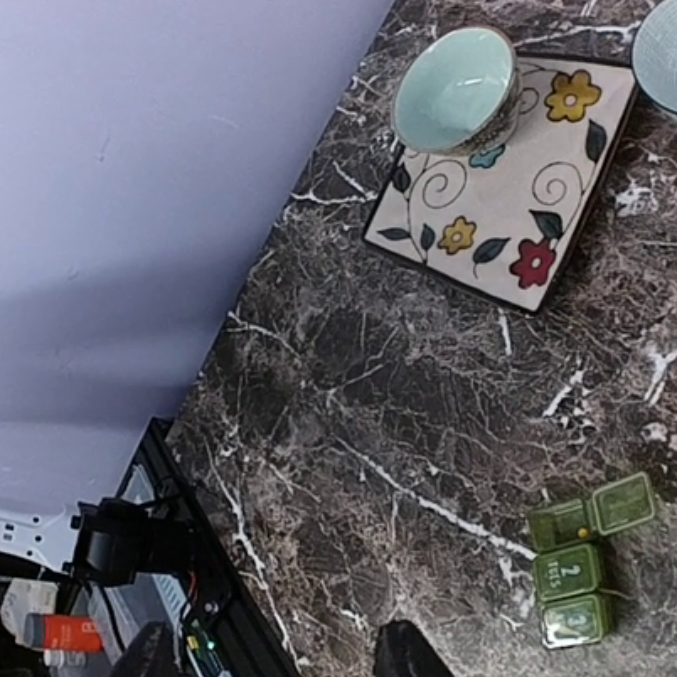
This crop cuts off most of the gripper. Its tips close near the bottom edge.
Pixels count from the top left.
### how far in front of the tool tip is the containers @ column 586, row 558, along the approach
Roughly 14.2 cm.

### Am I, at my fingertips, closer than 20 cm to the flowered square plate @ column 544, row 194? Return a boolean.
False

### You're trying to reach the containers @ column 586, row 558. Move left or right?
Right.

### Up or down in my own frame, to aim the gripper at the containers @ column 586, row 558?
Down.

